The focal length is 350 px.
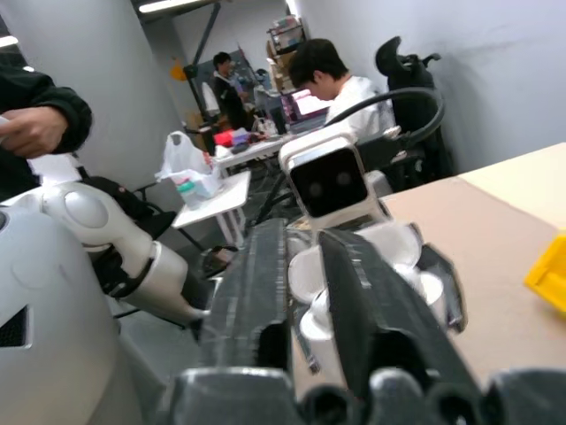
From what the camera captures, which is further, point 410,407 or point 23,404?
point 23,404

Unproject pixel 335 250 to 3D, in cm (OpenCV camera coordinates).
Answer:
(1.4, 0.9, 8.5)

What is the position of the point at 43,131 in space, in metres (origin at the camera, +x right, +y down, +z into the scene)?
(-0.393, -0.135, 0.583)

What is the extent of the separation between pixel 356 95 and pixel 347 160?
1.247 metres

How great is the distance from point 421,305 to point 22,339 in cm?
21.8

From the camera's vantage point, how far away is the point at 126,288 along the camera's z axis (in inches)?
12.79

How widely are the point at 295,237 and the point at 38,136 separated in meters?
0.524

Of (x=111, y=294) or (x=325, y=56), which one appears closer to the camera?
(x=111, y=294)

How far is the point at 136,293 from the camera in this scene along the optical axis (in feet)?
1.087

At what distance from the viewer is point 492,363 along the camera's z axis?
31.7cm

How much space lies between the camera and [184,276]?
1.192ft

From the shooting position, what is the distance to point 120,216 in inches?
12.85

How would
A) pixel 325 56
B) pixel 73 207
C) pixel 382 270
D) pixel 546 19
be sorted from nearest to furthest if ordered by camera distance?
pixel 382 270 → pixel 73 207 → pixel 546 19 → pixel 325 56

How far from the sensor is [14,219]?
22.9 centimetres

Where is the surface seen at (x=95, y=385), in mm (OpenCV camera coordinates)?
(-122, 117, 232)

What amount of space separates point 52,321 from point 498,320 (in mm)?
396

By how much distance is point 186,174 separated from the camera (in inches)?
60.83

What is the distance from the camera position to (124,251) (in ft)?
1.047

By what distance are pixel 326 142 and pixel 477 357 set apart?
26.9 cm

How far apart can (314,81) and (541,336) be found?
4.191 feet

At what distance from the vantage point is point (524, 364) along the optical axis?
30.7 centimetres

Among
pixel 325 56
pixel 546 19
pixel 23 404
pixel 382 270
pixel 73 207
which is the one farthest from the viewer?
pixel 325 56

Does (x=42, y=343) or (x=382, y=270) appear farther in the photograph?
(x=42, y=343)
